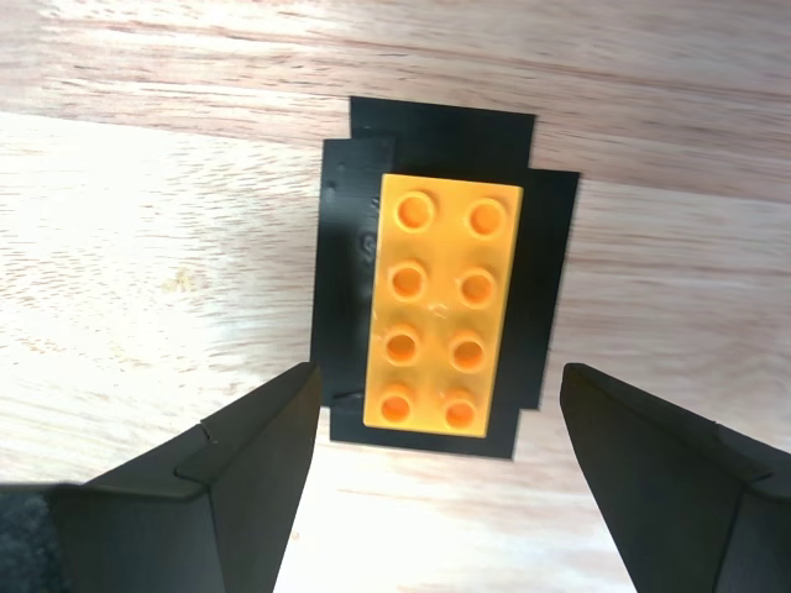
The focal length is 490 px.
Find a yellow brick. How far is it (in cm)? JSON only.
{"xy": [446, 229], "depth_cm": 11.9}
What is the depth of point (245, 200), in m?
0.140
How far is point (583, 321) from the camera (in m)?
0.145
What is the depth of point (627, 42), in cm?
12.7
